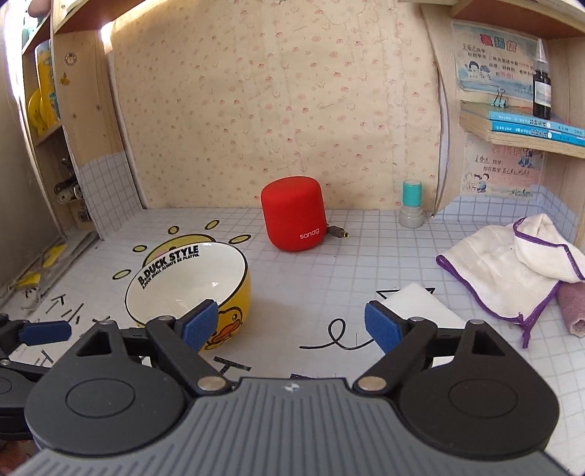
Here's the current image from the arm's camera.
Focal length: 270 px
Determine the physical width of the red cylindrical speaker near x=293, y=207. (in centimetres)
Around 7.7cm, I'd say.
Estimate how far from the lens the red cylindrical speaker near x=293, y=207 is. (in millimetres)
Roughly 323mm.
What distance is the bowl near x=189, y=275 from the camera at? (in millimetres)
Maybe 274mm.
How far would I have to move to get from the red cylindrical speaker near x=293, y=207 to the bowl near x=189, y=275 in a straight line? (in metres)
They're about 0.142m apart.
